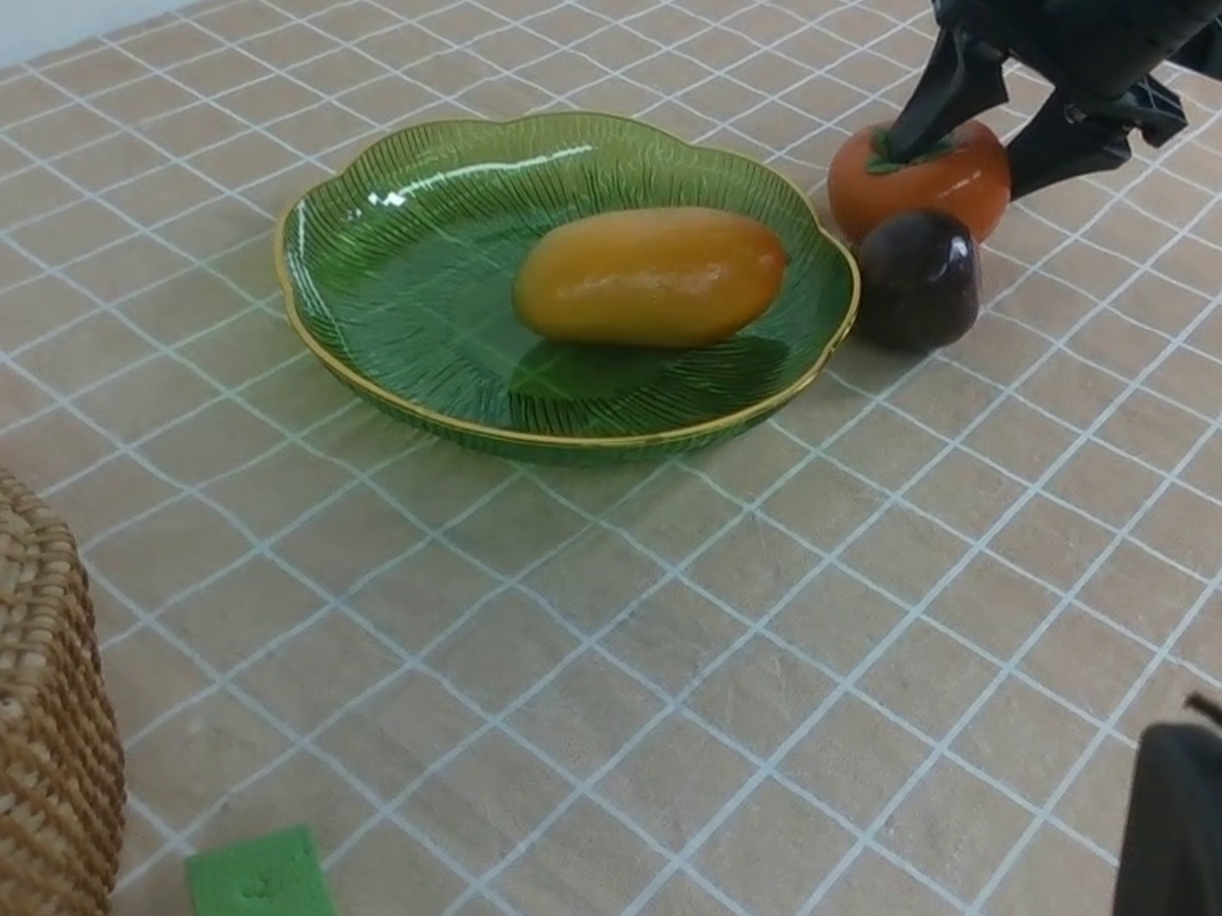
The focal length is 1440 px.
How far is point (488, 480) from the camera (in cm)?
58.2
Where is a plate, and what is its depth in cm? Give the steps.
Location: (407, 238)
Edge pixels: (288, 309), (854, 266)
Size in pixels = sqrt((854 - 288)^2 + (309 - 266)^2) = 568 px
Physical size: about 24.5 cm
Depth = focal length * physical size / size in pixels = 1440 * 24.5 / 568 = 62.1 cm
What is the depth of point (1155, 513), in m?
0.62
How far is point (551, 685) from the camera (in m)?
0.51
